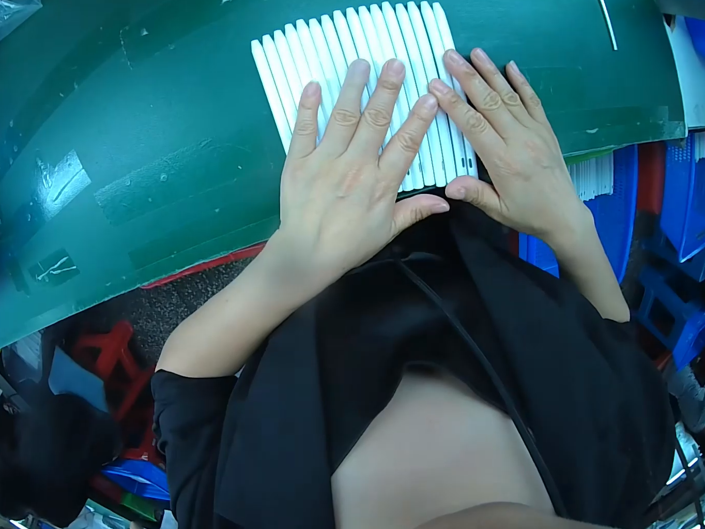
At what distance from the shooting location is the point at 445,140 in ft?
0.787

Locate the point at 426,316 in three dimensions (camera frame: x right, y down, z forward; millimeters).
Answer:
(53, 36, 220)

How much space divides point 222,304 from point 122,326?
1.560m

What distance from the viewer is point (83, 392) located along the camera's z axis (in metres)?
0.873

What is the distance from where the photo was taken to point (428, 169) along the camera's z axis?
9.89 inches

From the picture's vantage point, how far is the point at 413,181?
255mm

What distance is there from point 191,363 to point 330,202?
19.6 cm

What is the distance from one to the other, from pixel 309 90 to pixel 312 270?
13.3 centimetres

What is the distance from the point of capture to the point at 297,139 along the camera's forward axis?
214 millimetres

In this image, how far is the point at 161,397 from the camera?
0.253 m

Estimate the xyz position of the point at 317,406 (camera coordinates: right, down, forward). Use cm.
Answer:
(-2.0, 8.5, 17.8)

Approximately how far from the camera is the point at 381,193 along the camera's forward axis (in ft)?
0.752

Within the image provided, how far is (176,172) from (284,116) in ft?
0.348

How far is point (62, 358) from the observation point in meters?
0.908

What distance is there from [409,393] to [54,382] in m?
1.608

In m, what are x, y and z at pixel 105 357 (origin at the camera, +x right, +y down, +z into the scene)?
(-1.166, 0.442, 1.135)

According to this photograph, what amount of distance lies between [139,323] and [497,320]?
153.9 centimetres

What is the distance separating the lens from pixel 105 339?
1234 mm
